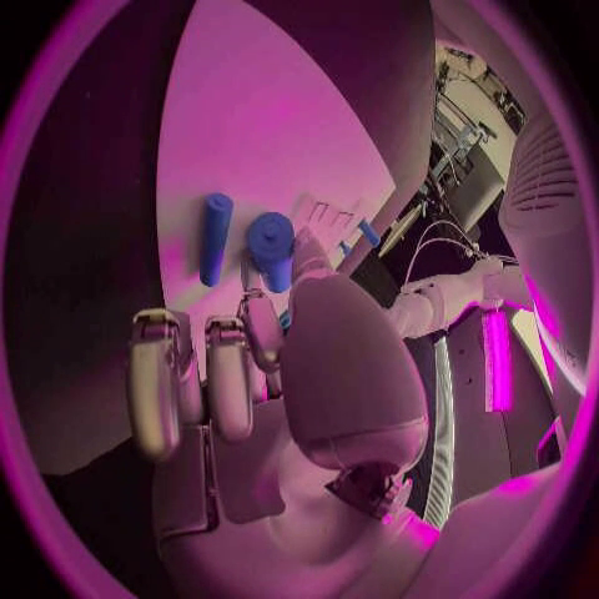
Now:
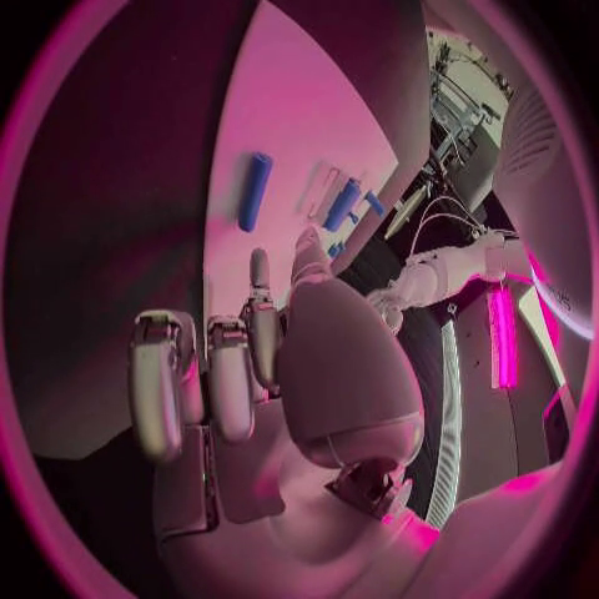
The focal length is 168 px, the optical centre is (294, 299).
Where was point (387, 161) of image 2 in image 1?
[383, 186]
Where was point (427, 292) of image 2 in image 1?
[422, 322]
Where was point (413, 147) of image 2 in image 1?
[412, 170]
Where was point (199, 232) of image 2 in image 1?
[155, 286]
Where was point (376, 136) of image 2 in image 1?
[372, 160]
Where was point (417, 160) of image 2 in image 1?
[415, 182]
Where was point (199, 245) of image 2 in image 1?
[158, 298]
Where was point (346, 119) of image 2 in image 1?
[336, 141]
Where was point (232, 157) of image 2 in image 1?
[181, 203]
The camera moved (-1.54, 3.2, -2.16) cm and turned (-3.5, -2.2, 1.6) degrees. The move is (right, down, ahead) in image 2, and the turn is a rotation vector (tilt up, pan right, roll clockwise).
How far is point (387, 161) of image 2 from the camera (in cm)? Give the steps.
In image 1: (383, 186)
Lens distortion: too large to triangulate
Estimated depth ≈ 24.0 cm
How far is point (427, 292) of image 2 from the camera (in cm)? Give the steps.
In image 1: (422, 322)
Lens distortion: too large to triangulate
Estimated depth ≈ 33.2 cm
